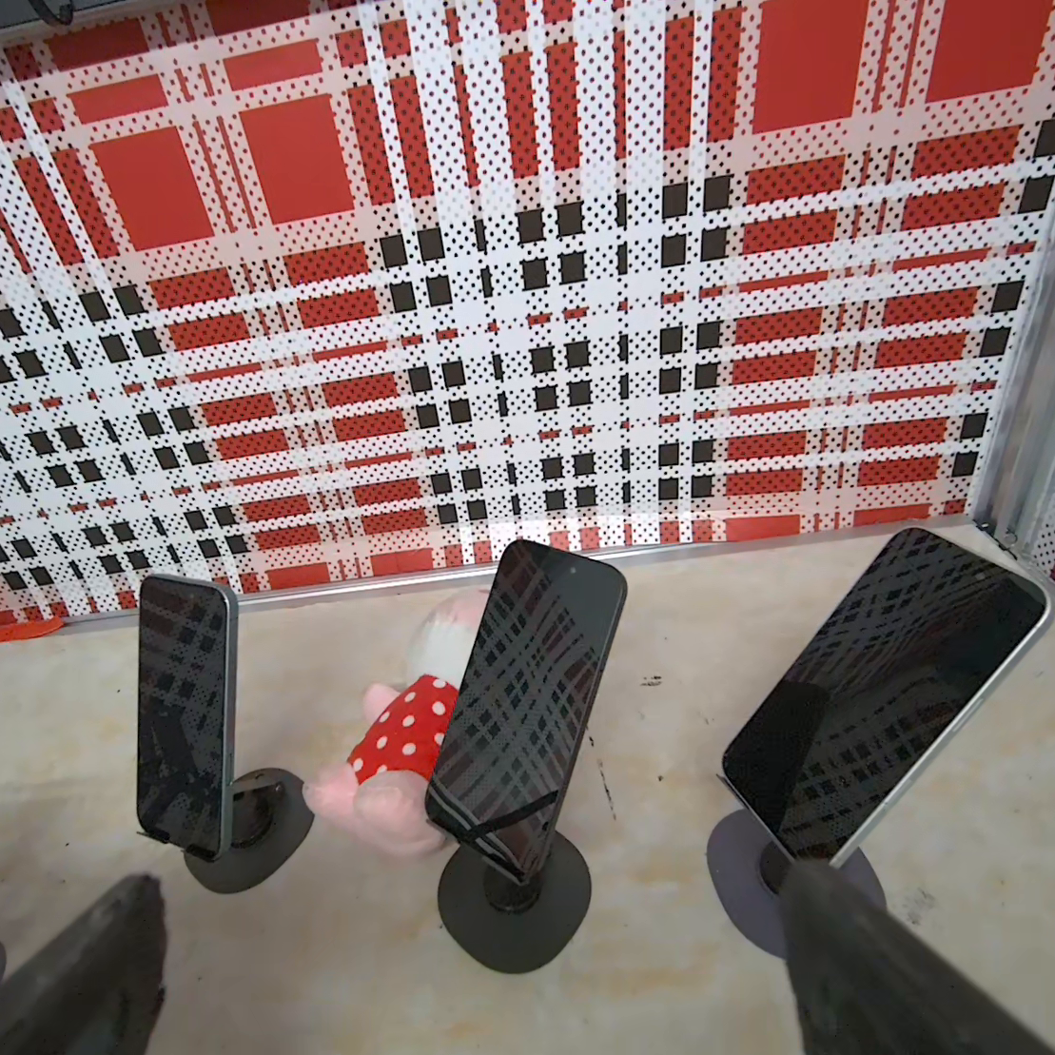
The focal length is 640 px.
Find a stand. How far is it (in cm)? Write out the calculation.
Pixel: (509, 921)
Endpoints: (439, 916), (590, 896)
Span in the image = √((590 - 439)² + (916 - 896)²) = 152 px
True span ≈ 8.5 cm
Distance = focal length · true span / span in the image = 640 · 8.5 / 152 = 35.8 cm
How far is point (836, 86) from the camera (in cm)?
43.8
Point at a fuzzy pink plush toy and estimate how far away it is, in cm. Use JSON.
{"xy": [363, 794], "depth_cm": 33.7}
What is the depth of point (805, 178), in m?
0.47
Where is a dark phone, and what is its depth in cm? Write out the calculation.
Pixel: (186, 612)
Endpoints: (183, 847), (188, 579)
Span in the image = √((188 - 183)² + (847 - 579)²) = 268 px
True span ≈ 14.7 cm
Distance = focal length · true span / span in the image = 640 · 14.7 / 268 = 35.1 cm
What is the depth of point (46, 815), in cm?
46.3
